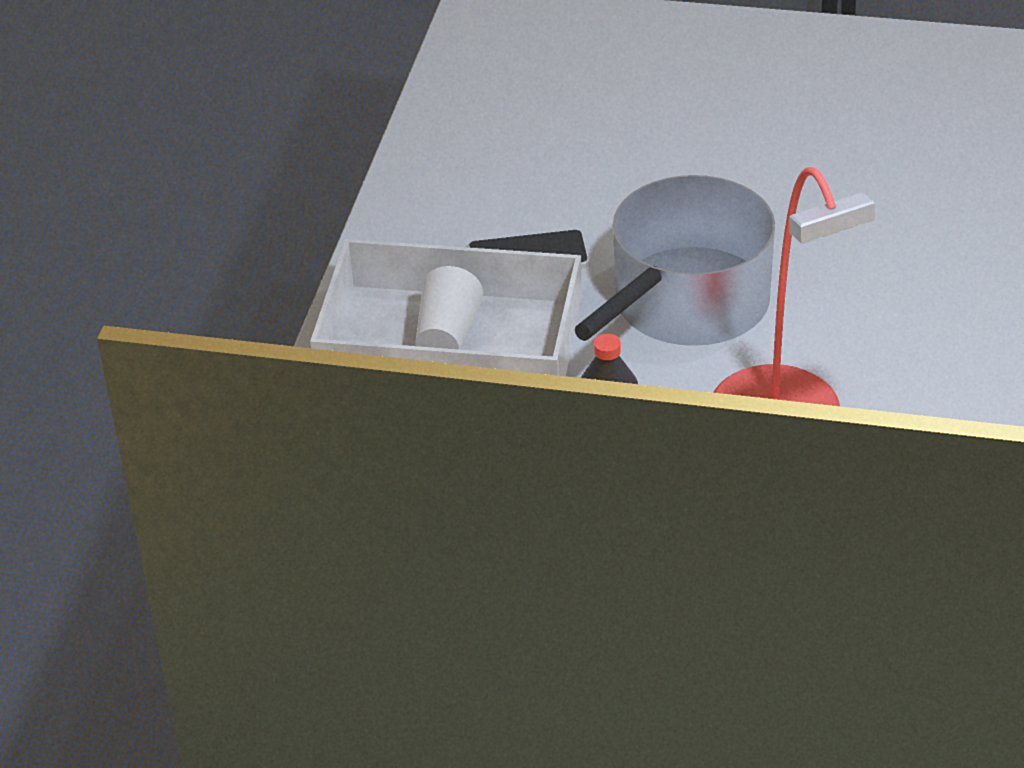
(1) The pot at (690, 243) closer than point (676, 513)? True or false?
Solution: false
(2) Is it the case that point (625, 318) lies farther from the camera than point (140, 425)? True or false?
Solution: true
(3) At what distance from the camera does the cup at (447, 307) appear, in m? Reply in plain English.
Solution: Relative to the camera, the cup at (447, 307) sits at a depth of 3.03m.
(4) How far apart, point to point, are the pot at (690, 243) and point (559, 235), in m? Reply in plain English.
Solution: The real-world distance between the pot at (690, 243) and point (559, 235) is approximately 0.17m.
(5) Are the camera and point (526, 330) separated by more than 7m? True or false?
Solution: false
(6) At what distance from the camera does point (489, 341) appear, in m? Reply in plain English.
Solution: The camera's distance to point (489, 341) comes out to 3.09m.
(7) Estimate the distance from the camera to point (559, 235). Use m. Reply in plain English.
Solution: From the lens, point (559, 235) is about 3.23m away.
